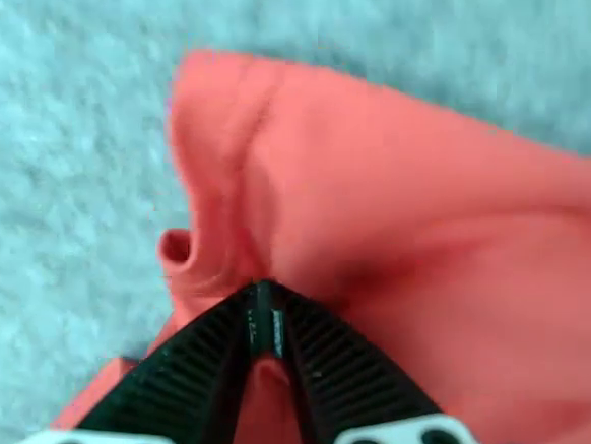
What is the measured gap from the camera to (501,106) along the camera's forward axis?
0.336 feet

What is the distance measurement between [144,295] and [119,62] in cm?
6.2

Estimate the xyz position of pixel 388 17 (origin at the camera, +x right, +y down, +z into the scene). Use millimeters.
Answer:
(19, -42, 97)

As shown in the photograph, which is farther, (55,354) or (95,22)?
(55,354)

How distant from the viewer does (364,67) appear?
101 millimetres

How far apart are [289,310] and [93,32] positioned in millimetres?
77

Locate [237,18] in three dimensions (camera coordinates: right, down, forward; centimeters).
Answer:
(-1.2, -4.3, 9.8)

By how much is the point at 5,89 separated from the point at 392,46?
0.089 m

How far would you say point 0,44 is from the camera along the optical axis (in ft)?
0.337

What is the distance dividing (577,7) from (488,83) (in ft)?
0.069

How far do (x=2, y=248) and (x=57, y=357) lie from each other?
1.58 inches

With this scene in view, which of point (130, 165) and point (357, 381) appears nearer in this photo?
point (357, 381)

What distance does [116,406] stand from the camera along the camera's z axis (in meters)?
0.085

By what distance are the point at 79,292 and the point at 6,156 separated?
0.134ft

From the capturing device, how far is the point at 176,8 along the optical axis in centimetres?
9.8

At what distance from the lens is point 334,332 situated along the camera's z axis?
0.105m

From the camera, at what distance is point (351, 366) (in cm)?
9.5

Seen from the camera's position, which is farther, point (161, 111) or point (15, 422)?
point (15, 422)

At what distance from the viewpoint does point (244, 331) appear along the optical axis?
0.112m

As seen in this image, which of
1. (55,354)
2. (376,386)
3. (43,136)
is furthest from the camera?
(55,354)

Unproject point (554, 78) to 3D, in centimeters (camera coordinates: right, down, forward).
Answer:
(5.5, -3.0, 9.9)

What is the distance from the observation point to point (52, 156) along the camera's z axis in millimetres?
114

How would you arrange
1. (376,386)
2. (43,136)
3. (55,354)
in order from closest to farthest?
(376,386), (43,136), (55,354)
